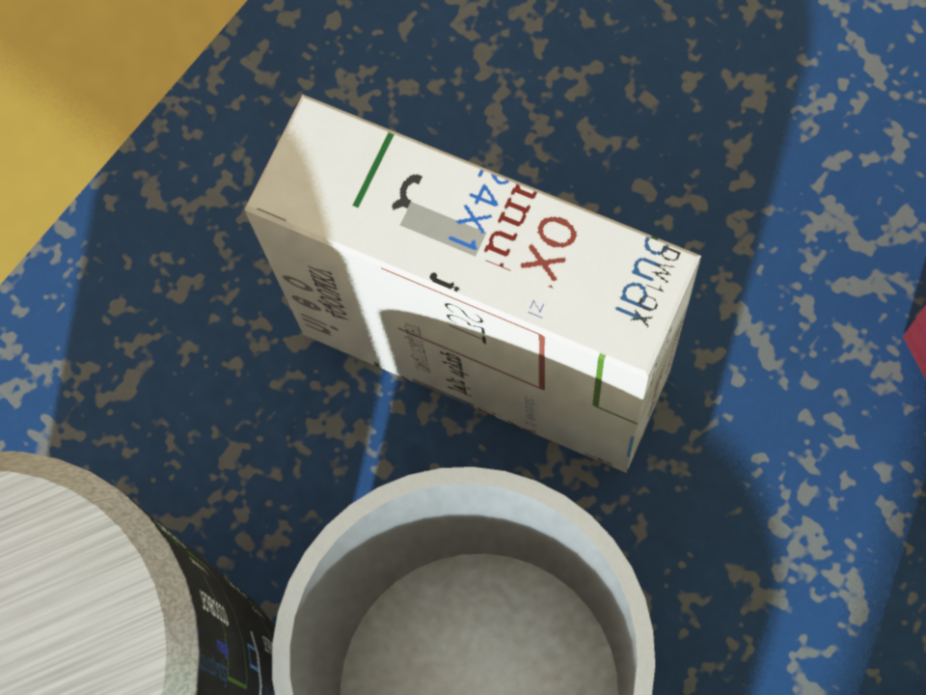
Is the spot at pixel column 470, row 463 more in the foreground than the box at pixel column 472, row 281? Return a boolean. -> False
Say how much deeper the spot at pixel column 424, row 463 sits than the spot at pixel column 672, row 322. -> About 7.7 cm.
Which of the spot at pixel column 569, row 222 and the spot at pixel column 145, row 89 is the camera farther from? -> The spot at pixel column 145, row 89.
